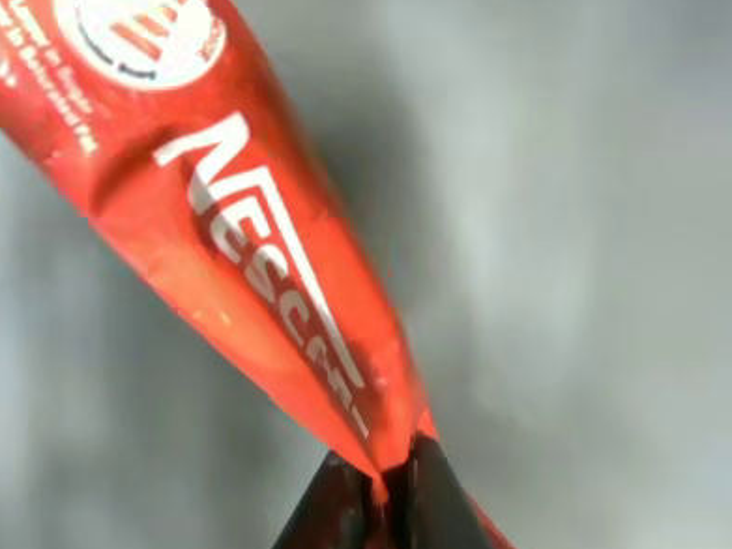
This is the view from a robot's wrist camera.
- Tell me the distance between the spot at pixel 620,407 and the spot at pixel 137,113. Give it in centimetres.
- They're about 11 centimetres apart.
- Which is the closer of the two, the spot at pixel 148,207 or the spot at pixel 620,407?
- The spot at pixel 148,207 is the nearer one.
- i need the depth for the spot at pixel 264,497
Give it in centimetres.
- The depth is 13 centimetres.
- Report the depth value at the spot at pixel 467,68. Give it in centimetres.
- Depth: 11 centimetres.
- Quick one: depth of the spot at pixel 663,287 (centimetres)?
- Somewhere near 13 centimetres.
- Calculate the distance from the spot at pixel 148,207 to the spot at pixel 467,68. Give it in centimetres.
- It comes to 6 centimetres.
